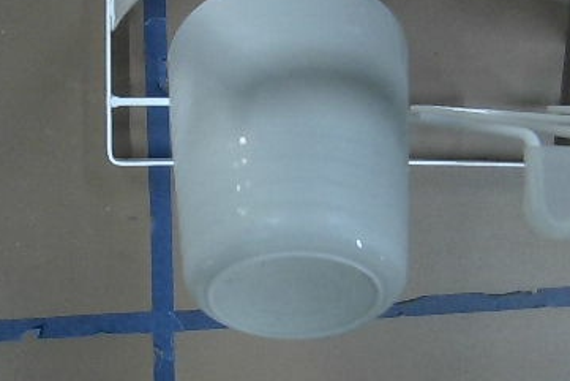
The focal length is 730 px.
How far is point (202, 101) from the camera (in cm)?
20.1
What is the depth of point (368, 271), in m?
0.176
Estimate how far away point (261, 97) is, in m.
0.189
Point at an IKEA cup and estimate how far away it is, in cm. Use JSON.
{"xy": [288, 65], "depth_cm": 19.2}
